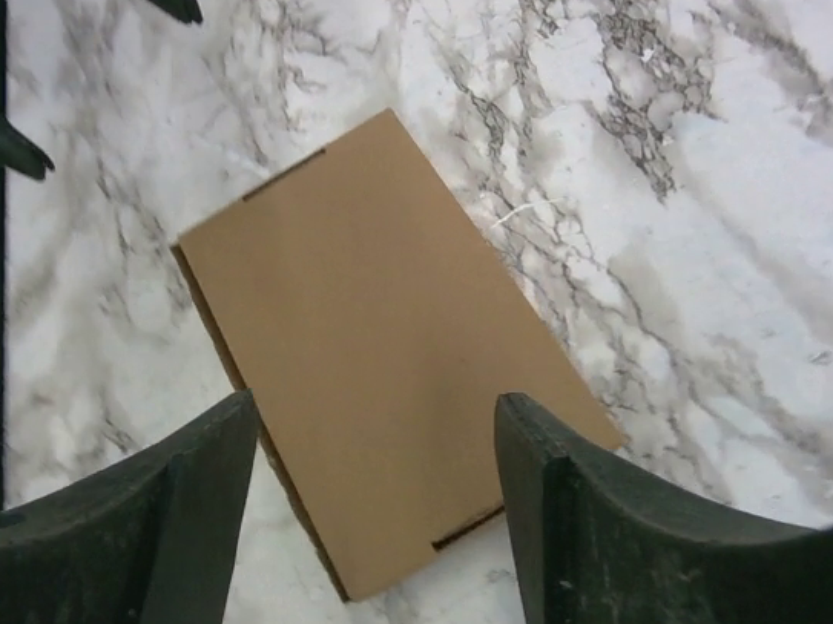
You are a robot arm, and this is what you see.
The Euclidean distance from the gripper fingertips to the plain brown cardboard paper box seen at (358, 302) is 5.5 inches.
